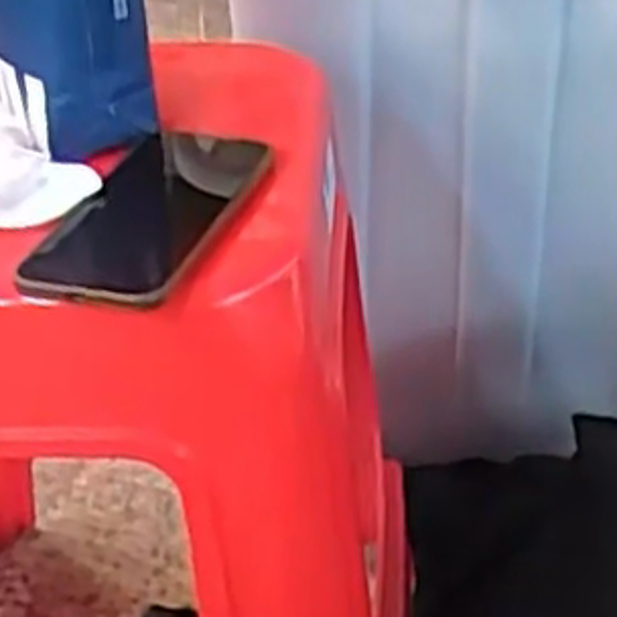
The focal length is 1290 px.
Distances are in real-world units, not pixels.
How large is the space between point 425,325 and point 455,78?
0.861ft

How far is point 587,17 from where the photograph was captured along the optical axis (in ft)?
2.981

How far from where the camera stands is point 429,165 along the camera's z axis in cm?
103.7

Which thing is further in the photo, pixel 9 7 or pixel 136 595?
pixel 136 595

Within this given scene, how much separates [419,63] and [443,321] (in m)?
0.262

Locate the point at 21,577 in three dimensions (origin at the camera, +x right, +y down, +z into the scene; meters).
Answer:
(-0.234, 0.219, 1.127)

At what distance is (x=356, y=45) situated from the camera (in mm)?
972

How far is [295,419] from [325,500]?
69 mm

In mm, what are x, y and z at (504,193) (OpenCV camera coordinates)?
(160, -93, 1047)

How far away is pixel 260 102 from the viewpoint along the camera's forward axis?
30.71 inches

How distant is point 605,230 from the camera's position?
1.050 m

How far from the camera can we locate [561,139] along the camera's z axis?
1.003 meters

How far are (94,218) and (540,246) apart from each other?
1.567 ft

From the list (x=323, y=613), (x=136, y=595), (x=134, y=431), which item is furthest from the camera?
(x=136, y=595)

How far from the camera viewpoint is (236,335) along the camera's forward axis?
634 mm

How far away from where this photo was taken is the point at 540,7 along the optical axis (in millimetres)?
906

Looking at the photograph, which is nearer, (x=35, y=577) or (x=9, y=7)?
(x=9, y=7)

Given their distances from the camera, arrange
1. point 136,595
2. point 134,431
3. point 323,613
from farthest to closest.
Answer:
point 136,595, point 323,613, point 134,431

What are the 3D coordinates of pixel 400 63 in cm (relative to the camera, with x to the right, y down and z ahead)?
(7.0, -18.6, 96.9)

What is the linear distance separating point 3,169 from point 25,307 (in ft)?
0.253

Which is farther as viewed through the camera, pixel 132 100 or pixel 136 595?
pixel 136 595

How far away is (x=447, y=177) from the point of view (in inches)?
40.90

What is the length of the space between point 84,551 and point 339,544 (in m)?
0.446
